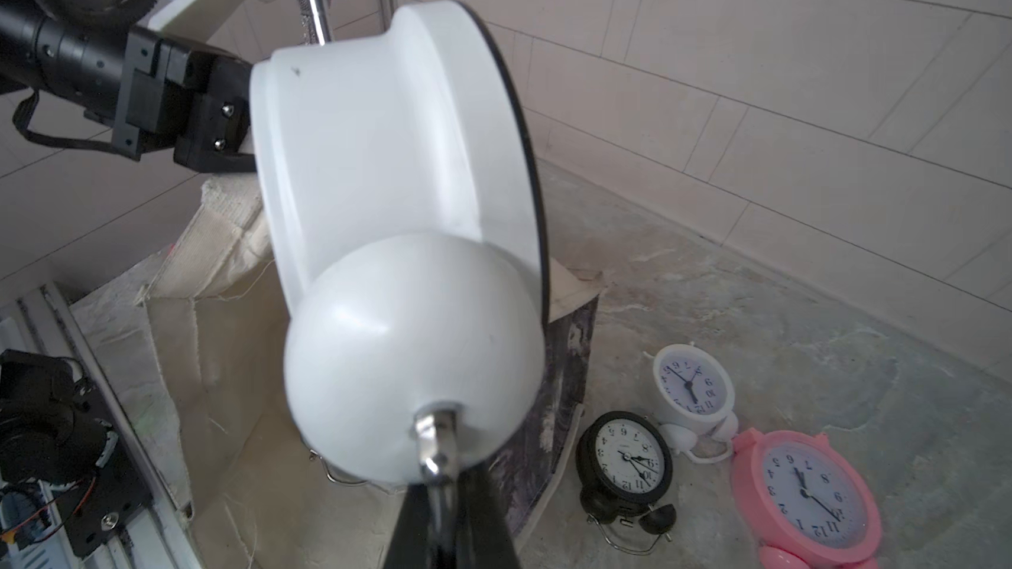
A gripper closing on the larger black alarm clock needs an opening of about 8.9 cm.
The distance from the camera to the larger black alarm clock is 41.5 cm.
